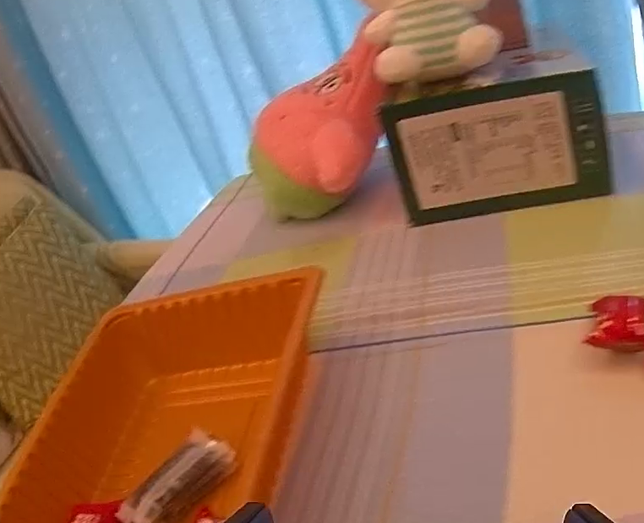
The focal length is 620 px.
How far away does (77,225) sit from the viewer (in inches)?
57.47

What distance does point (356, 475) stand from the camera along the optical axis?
1.264 feet

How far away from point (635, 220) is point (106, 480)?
0.501 m

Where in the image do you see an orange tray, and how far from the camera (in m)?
[268,320], 0.508 m

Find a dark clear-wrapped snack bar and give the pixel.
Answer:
[183, 481]

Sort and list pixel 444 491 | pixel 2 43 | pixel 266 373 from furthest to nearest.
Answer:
pixel 2 43
pixel 266 373
pixel 444 491

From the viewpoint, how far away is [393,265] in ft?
1.903

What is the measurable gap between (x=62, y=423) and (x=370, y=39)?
437 millimetres

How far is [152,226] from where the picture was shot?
60.45 inches

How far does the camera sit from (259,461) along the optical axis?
13.10 inches

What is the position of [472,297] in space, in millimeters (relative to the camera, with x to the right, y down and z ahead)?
(121, 28, 498)

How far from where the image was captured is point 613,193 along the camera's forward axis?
22.22 inches

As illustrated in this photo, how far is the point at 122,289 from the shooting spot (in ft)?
4.548

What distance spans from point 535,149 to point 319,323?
0.835 ft

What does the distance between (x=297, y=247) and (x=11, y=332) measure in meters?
0.789

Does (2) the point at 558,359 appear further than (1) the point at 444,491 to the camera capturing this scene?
Yes

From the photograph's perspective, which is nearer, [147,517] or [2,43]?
[147,517]

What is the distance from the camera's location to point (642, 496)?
0.963 ft

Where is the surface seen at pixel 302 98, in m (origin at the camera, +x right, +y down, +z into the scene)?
(-0.026, -0.186, 0.707)
